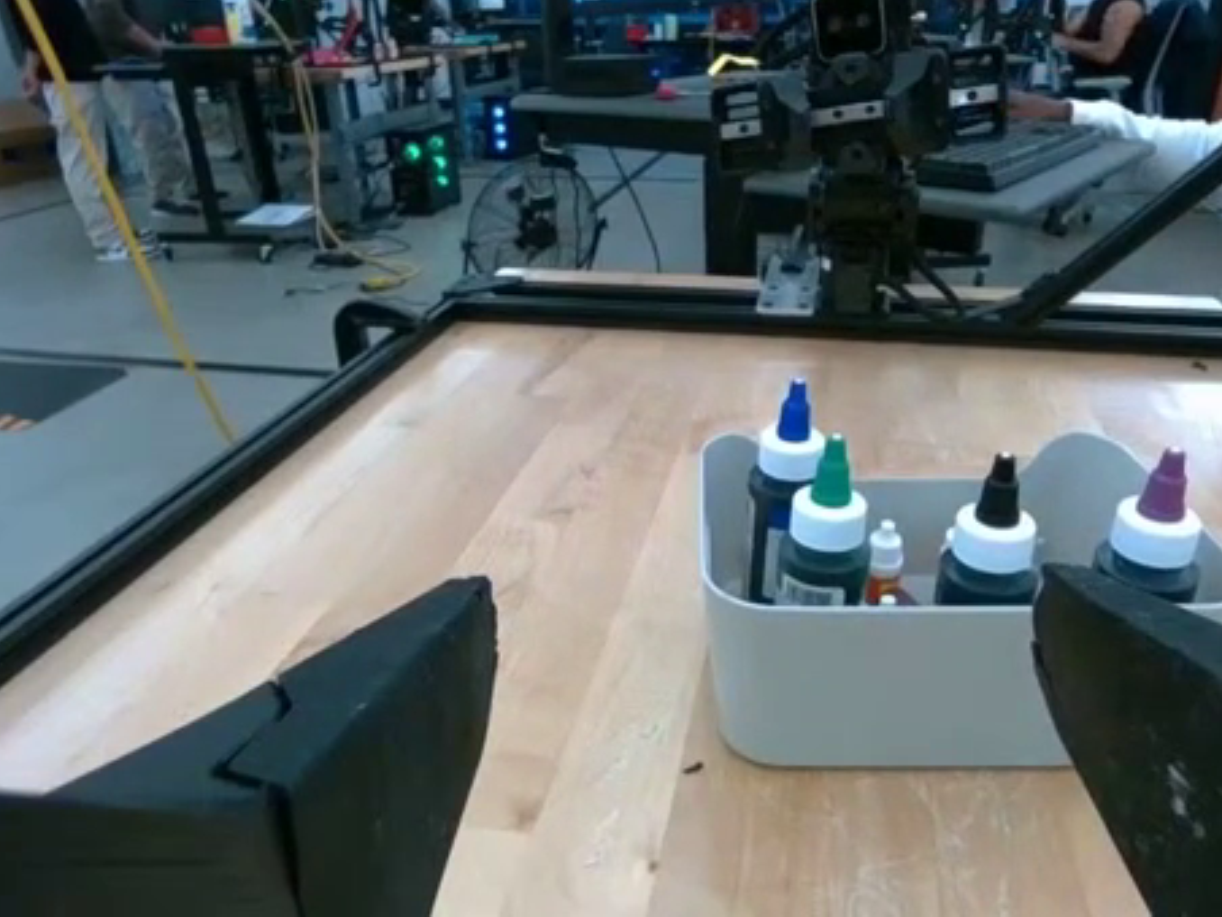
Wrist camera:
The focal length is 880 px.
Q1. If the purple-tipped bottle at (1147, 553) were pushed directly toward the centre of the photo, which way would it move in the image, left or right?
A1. left

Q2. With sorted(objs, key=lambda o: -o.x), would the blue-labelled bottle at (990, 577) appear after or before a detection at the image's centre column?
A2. before

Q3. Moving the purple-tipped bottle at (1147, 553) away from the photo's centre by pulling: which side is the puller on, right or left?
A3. right

